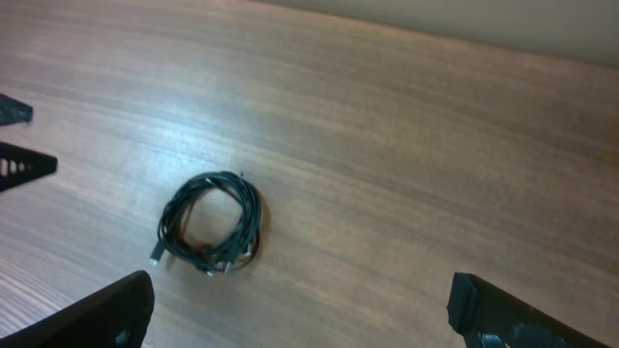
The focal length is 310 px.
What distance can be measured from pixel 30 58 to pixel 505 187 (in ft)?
2.551

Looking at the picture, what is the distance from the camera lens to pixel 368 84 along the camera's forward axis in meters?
0.431

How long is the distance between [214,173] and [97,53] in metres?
0.331

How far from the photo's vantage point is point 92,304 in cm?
7.0

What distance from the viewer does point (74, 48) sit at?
541 millimetres

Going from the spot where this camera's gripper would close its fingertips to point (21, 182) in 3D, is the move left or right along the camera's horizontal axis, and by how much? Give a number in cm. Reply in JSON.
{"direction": "left", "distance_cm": 21.2}

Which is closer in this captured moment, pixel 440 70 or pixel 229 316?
pixel 229 316

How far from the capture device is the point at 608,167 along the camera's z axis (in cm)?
35.5

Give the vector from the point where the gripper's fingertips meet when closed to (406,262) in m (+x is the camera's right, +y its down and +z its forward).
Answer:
(0.116, 0.067, 0.264)

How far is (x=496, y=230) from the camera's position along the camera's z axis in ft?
1.160

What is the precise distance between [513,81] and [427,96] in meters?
0.109

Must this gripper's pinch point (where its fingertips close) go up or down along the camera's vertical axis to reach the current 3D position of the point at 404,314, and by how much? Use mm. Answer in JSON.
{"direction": "down", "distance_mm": 121}

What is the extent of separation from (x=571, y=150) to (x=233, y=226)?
0.418 m

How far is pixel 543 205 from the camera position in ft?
1.161

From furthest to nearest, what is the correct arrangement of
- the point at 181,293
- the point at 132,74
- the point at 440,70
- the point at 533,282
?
the point at 132,74 > the point at 440,70 > the point at 181,293 > the point at 533,282

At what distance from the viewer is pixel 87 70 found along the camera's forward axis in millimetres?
522

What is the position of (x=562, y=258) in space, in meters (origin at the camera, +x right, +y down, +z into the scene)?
(0.277, 0.092, 0.336)

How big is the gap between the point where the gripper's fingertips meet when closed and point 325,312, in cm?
29.1

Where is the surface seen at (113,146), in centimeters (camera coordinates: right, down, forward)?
(-29.0, -4.1, 46.9)

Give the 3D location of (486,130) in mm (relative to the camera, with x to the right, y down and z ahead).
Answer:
(225, -53, 388)

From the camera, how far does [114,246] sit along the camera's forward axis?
0.421 metres

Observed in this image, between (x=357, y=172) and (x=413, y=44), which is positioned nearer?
(x=357, y=172)

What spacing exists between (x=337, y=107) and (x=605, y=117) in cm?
32.1

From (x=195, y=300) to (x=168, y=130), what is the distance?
242 millimetres

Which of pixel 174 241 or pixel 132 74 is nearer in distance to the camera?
pixel 174 241

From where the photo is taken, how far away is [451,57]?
0.424 metres

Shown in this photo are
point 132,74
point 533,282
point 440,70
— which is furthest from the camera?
point 132,74
